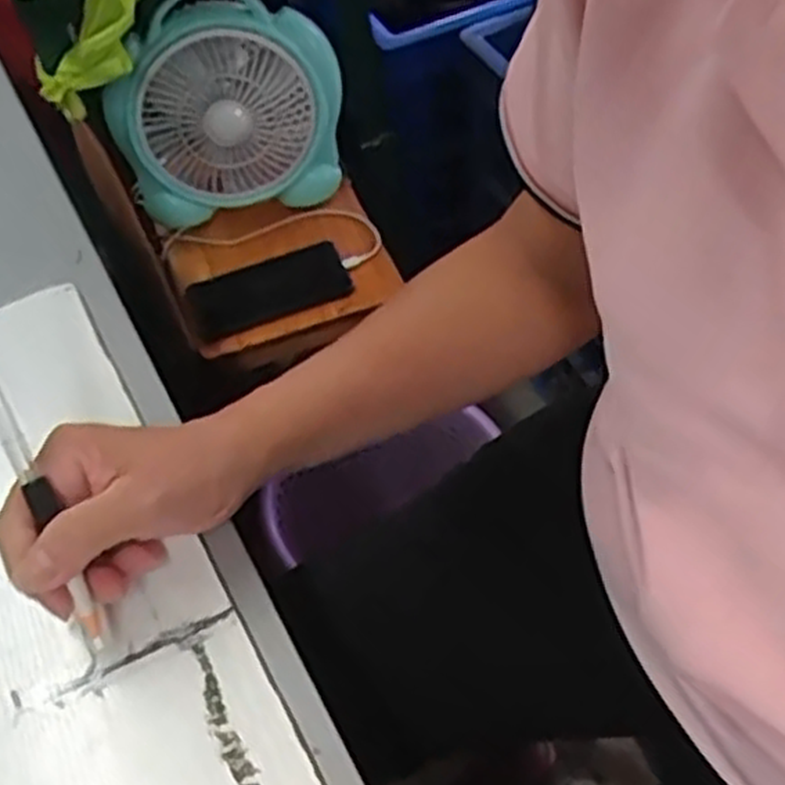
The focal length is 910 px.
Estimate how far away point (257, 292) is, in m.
0.965
